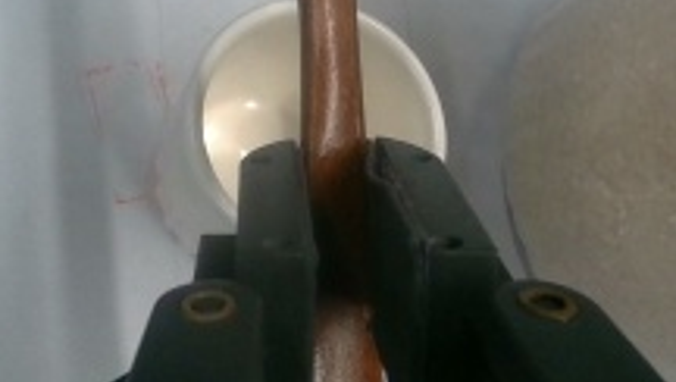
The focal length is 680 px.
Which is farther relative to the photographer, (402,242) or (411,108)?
(411,108)

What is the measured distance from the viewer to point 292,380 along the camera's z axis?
79 mm

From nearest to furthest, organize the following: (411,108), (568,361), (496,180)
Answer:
(568,361), (411,108), (496,180)

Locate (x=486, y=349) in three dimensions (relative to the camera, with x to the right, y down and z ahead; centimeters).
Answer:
(1.5, 1.6, 7.3)

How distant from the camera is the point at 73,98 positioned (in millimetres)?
205

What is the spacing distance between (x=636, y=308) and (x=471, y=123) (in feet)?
0.299

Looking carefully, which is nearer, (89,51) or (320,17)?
(320,17)

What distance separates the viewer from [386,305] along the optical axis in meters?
0.088

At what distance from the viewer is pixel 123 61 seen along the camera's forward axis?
0.699ft

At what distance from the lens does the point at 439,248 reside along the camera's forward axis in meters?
0.076

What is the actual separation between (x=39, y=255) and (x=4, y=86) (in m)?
0.053

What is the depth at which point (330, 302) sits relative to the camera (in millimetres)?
97

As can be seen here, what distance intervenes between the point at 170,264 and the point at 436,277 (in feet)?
0.478

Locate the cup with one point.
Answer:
[245,120]

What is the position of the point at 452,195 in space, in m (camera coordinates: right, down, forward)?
(0.014, 0.000, 0.087)

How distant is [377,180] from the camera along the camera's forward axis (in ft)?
0.308

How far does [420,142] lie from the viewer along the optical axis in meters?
0.169

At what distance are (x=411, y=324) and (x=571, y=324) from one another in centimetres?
1.7
